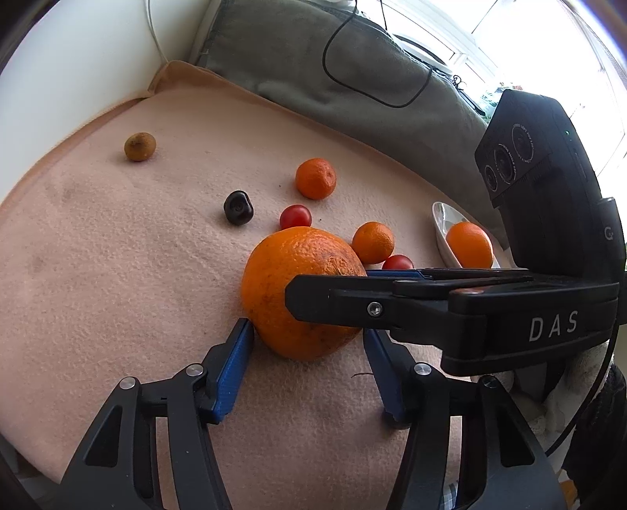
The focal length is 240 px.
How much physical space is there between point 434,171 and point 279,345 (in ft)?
1.36

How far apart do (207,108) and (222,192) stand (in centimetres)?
17.2

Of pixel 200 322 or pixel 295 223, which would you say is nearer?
pixel 200 322

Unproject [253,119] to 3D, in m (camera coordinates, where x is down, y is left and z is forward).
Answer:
(-0.190, 0.075, 0.279)

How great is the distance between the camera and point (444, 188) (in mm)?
412

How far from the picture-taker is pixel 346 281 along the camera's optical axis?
0.09 metres

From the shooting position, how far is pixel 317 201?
23.5 centimetres

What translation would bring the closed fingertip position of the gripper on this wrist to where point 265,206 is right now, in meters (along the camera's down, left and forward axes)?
(-0.079, 0.036, 0.064)

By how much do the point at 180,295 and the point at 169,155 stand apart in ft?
0.47

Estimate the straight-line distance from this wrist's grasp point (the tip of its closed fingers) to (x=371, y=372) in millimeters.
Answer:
57

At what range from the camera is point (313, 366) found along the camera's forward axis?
131mm

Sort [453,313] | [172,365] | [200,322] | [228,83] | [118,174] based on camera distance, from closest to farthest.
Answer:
[453,313], [172,365], [200,322], [118,174], [228,83]

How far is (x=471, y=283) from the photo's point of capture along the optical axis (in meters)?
0.06

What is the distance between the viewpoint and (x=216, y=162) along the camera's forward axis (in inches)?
7.85

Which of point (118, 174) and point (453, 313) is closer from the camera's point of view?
point (453, 313)

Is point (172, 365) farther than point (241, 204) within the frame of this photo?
No

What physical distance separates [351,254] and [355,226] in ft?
0.37

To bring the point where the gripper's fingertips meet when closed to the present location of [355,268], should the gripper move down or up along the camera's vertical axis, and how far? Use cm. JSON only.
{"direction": "up", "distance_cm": 3.1}

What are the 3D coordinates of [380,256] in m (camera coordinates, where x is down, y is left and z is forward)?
(-0.003, -0.060, 0.195)

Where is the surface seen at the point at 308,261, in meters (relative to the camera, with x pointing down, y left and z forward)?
(0.000, 0.000, 0.111)

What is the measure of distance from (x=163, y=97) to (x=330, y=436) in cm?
39.7

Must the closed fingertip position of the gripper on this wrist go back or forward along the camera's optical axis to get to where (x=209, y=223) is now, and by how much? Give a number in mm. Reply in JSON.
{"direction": "forward", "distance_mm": 27}

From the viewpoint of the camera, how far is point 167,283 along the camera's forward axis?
120 mm

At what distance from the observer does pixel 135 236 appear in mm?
124

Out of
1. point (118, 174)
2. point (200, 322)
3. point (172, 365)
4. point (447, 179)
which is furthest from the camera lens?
point (447, 179)

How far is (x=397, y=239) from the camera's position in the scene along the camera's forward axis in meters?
0.26
